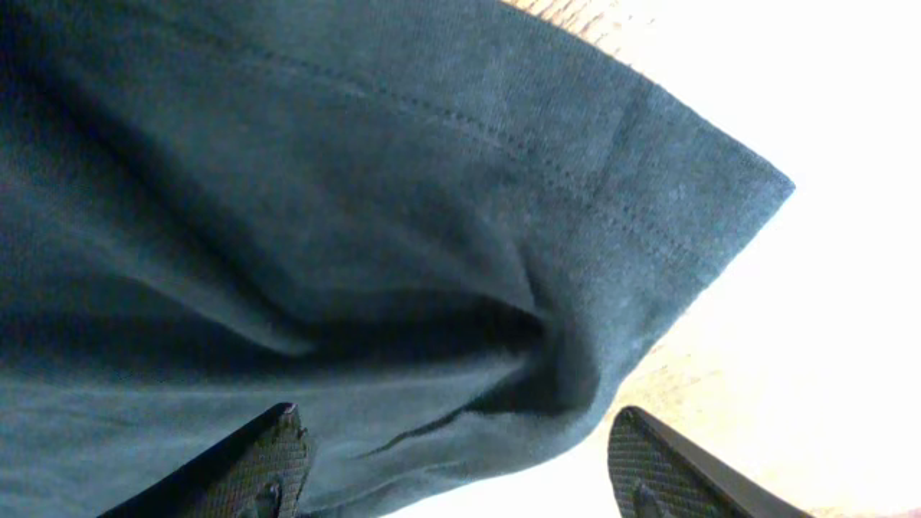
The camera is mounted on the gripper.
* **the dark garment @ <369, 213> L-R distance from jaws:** Left by 19 mm
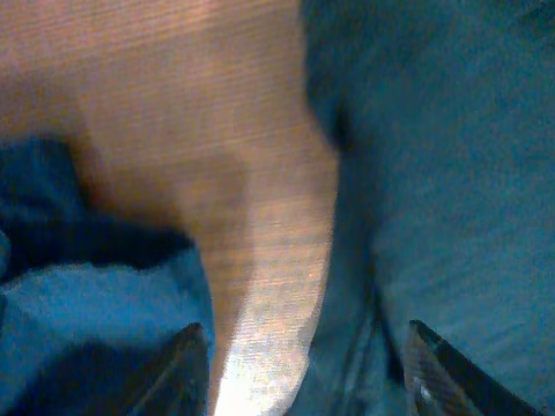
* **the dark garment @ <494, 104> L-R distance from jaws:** Right by 65 mm
